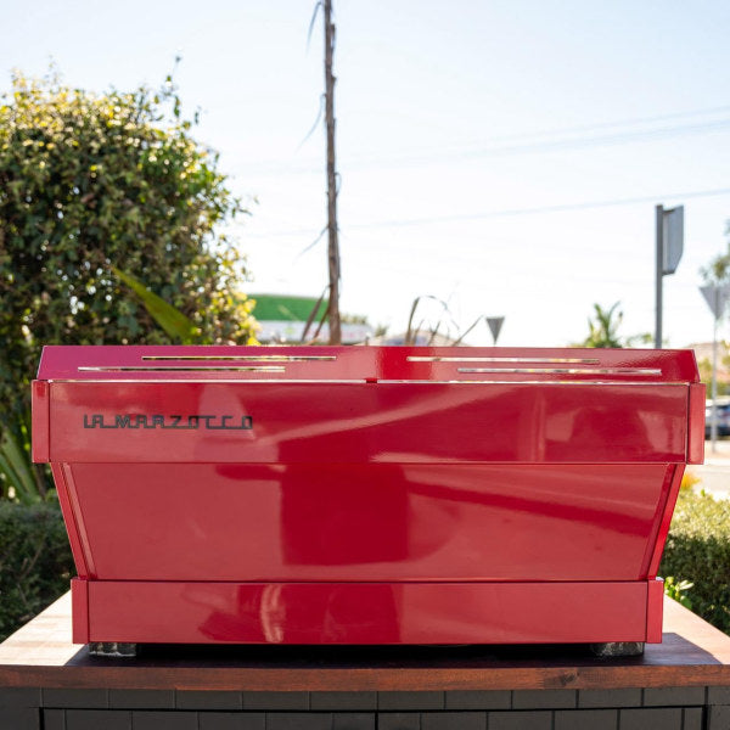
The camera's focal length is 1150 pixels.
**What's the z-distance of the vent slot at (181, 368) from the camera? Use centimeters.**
163 cm

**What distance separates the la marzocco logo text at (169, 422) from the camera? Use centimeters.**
161 cm

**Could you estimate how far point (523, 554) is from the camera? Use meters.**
1.64 m

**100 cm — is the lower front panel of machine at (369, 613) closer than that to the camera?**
no

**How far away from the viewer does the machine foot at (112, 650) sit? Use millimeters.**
1703 mm

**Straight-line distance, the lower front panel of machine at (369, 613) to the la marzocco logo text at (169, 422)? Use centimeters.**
39 cm

